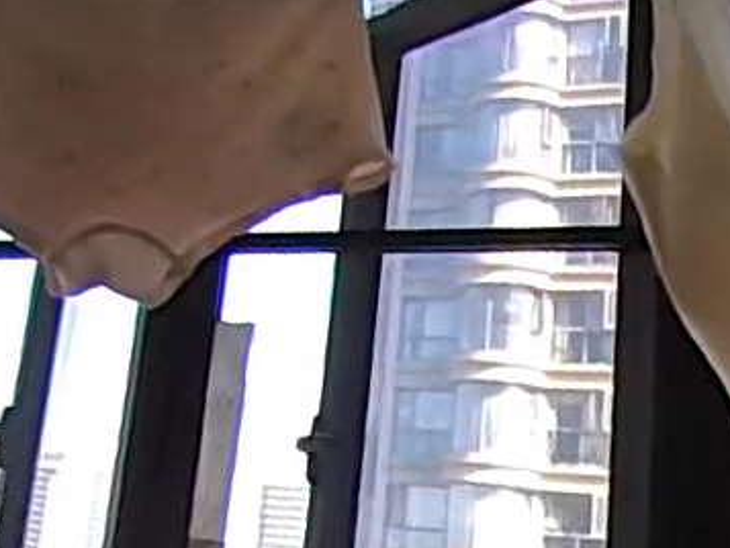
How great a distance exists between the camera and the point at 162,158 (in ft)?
2.550

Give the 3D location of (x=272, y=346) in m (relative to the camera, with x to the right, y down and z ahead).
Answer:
(-0.107, 0.085, 1.454)

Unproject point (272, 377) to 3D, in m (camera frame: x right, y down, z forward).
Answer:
(-0.106, 0.119, 1.442)

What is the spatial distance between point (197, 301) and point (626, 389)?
440 millimetres

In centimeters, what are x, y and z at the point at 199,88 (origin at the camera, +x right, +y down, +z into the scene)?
(-10.4, -11.7, 77.6)

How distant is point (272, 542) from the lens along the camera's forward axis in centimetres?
140.3

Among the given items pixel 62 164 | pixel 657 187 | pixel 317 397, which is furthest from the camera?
pixel 317 397

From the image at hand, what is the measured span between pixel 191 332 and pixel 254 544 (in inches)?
10.03

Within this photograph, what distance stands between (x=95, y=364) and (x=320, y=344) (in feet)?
1.585

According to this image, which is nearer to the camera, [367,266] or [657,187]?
[657,187]

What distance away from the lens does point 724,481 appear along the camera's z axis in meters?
1.057

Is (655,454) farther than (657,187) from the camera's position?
Yes

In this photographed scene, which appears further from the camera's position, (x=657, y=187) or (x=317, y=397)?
(x=317, y=397)

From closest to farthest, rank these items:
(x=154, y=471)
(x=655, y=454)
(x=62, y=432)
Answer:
(x=655, y=454), (x=154, y=471), (x=62, y=432)

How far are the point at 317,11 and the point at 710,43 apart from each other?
0.953 ft

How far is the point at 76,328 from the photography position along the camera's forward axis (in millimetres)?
1784

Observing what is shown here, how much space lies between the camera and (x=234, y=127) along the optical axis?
2.588 feet

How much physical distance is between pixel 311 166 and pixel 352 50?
0.092 meters

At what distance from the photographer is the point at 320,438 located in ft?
4.786

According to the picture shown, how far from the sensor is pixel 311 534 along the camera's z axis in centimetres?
141.4

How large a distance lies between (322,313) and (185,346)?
26.2 centimetres

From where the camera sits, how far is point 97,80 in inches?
29.84

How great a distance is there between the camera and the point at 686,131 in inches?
22.95
